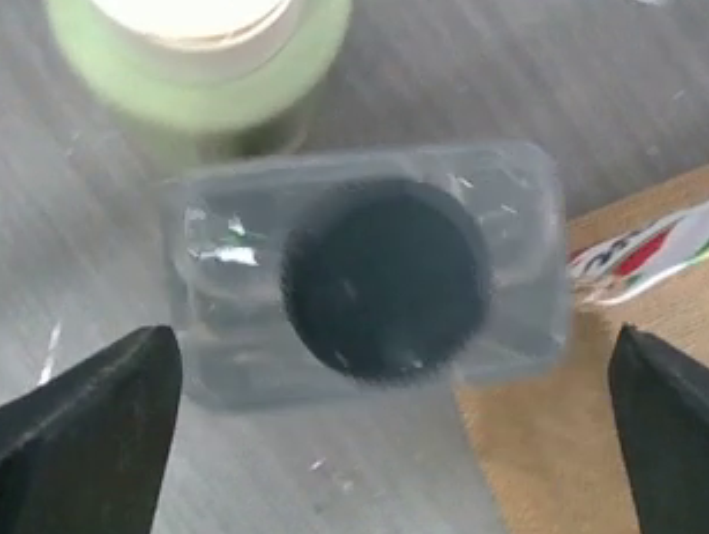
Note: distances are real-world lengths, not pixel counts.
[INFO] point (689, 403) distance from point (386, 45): 246 millimetres.
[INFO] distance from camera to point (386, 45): 330 millimetres.
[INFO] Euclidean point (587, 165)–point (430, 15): 81 millimetres.
